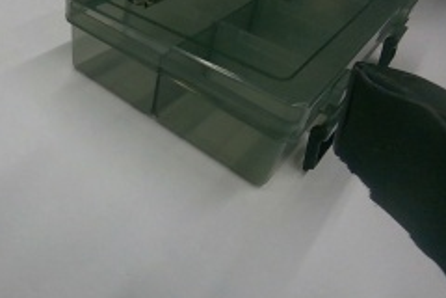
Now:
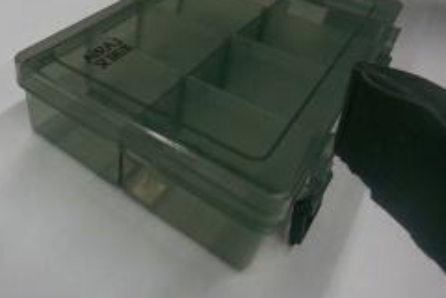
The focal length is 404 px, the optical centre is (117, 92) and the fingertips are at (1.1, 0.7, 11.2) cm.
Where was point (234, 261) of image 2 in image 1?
[254, 178]
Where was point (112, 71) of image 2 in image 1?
[152, 11]
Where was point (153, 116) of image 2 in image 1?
[191, 46]
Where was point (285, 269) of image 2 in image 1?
[298, 189]
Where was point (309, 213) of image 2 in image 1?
[323, 138]
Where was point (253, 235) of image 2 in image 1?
[275, 144]
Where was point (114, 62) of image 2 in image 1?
[154, 4]
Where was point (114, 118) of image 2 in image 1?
[156, 44]
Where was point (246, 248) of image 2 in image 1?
[267, 161]
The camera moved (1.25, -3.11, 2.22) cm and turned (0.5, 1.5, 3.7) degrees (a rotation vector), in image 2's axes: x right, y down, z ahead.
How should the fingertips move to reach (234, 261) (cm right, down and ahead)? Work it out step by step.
Same point in image 1: (254, 178)
Lens distortion: small
Corrected for the turn = (254, 178) rotated by (-0.5, -1.5, -3.7) degrees = (248, 172)
Shift in y = 172 - 261 = -89 px
Pixels from centre = 172 - 92 = 80 px
Depth = (focal length * move down - pixels from centre * move ahead) / shift = (404 * (-3.11) - 80 * 2.22) / (-89) = (-1256.44 - 177.6) / (-89) = -1434.04 / (-89) = 16.1 cm
Right of the camera ~ 4.8 cm
Down from the camera ~ 6.9 cm
From the fingertips = (right, down, depth) - fingertips = (4.8, 6.9, 16.1) - (1.1, 0.7, 11.2) = (3.7, 6.2, 4.9) cm
Would the fingertips close on that exact spot? no
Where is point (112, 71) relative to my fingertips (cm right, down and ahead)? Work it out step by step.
Same point in image 1: (152, 11)
Lens distortion: small
Corrected for the turn = (152, 11) rotated by (-0.5, -1.5, -3.7) degrees = (136, 13)
Shift in y = 13 - 71 = -58 px
Pixels from centre = 13 - 92 = -79 px
Depth = (focal length * move down - pixels from centre * move ahead) / shift = (404 * (-3.11) - (-79) * 2.22) / (-58) = (-1256.44 - (-175.38)) / (-58) = -1081.06 / (-58) = 18.6 cm
Right of the camera = (x - centre x) * depth / focal length = (112 - 117) * 18.6 / 404 = -0.2 cm
Down from the camera = (y - centre y) * depth / focal length = (71 - 92) * 18.6 / 404 = -1.0 cm
From the fingertips = (right, down, depth) - fingertips = (-0.2, -1.0, 18.6) - (1.1, 0.7, 11.2) = (-1.3, -1.7, 7.4) cm
Would the fingertips close on that exact spot? no
